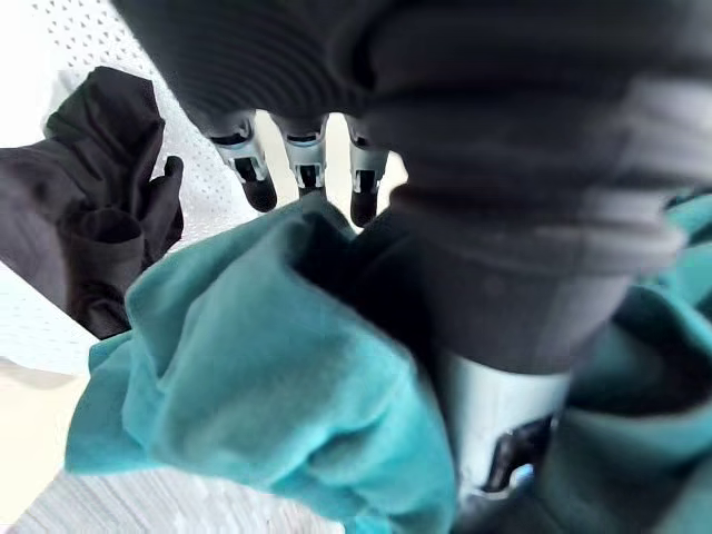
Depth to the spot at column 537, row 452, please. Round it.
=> 7 centimeters
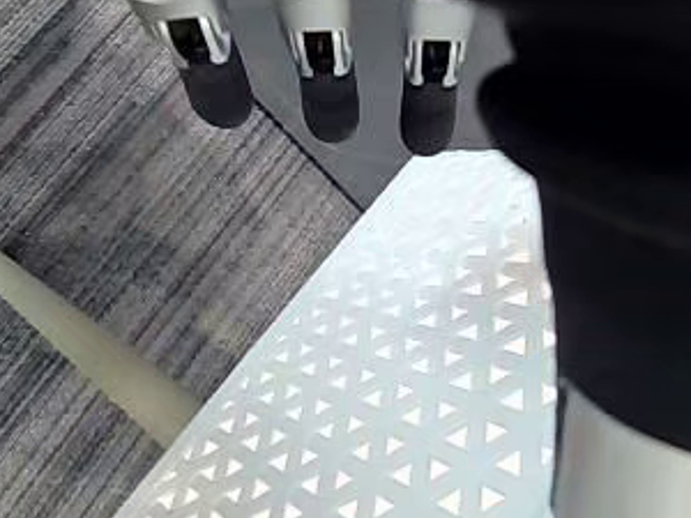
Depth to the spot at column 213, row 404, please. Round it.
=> 24 centimeters
